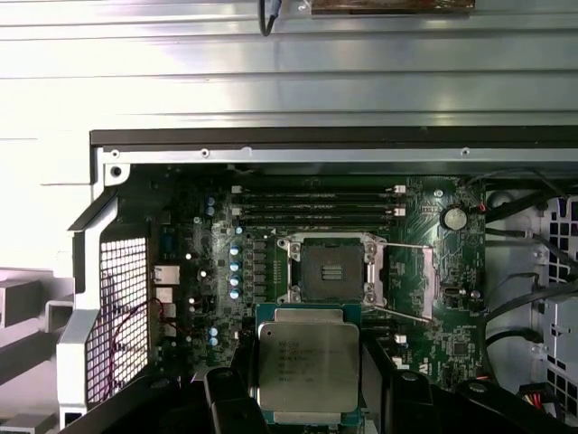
Question: depth from camera for the surface at column 225, row 89
Give it in millimetres. Just the number.
Answer: 357

Question: Which is closer to where the photo was taken from, the surface at column 55, row 88 or the cpu near column 307, row 366?
Answer: cpu near column 307, row 366

Question: How far off is the surface at column 202, row 58 from the cpu near column 307, row 366? Give it in millimetres. Just the number.
Answer: 321

Question: distance from the surface at column 358, row 359 to the surface at column 427, row 334? Give it in millimetres. Just the number.
Answer: 217

Question: I'd like the distance from the camera to the surface at column 202, row 58. Give it in millimetres. Just the number.
Answer: 358

